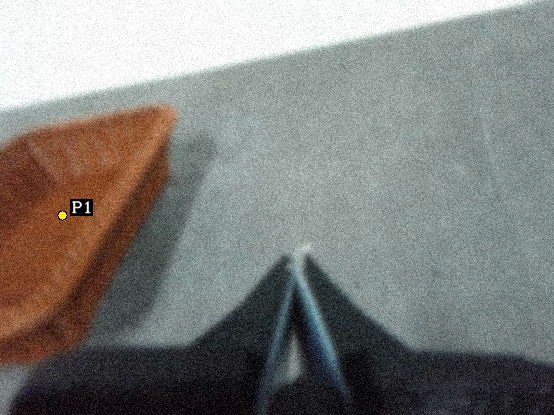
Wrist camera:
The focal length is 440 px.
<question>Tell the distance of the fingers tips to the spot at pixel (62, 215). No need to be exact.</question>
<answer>39 centimetres</answer>
